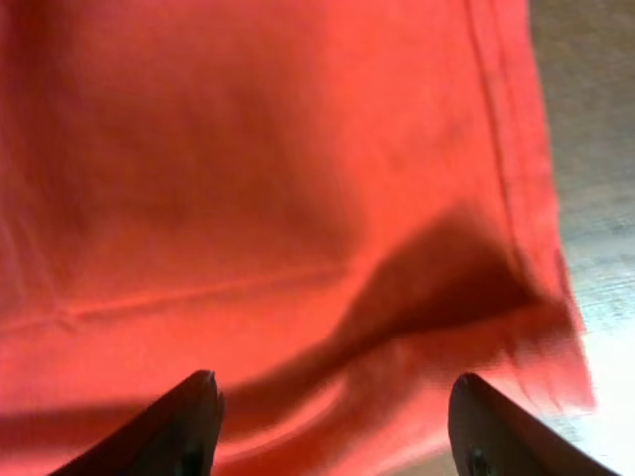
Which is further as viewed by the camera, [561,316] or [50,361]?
[50,361]

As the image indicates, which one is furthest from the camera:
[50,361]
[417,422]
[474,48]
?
[50,361]

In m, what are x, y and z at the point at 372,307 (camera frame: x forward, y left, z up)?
(0.141, -0.018, -0.023)

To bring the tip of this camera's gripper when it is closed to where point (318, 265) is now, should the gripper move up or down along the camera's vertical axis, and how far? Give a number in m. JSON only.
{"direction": "up", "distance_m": 0.026}

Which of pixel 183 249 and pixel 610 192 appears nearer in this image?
pixel 610 192

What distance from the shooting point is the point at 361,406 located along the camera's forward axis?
0.15 meters

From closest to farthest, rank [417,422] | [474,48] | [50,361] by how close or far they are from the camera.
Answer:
[474,48] → [417,422] → [50,361]

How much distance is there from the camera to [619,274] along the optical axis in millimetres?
127

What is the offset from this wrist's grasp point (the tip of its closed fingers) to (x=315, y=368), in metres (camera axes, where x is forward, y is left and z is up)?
(0.054, 0.004, -0.010)

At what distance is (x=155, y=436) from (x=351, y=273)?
0.09 metres

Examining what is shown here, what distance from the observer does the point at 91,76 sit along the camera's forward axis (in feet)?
0.45

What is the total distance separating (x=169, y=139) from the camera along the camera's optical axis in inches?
5.43

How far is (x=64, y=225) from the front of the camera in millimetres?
150

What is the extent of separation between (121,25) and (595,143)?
146 millimetres

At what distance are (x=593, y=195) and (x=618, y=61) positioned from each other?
0.04 metres

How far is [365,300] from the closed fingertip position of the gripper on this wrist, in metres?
0.05

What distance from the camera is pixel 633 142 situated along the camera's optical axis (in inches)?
4.65

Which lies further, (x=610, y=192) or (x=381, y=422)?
(x=381, y=422)

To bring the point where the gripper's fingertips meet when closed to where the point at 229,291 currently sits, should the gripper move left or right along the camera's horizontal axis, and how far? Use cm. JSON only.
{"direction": "left", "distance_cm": 3.3}

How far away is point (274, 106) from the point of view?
0.429ft

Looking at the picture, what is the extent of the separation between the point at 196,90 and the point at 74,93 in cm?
4.1

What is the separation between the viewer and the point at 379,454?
0.15 meters

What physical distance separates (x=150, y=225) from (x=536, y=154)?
0.12 meters

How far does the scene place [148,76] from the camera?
134 millimetres

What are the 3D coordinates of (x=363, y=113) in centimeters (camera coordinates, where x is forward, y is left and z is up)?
(12.7, -1.4, 3.7)

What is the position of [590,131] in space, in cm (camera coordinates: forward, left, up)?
(11.9, -7.8, 3.1)

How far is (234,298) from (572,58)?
4.94 inches
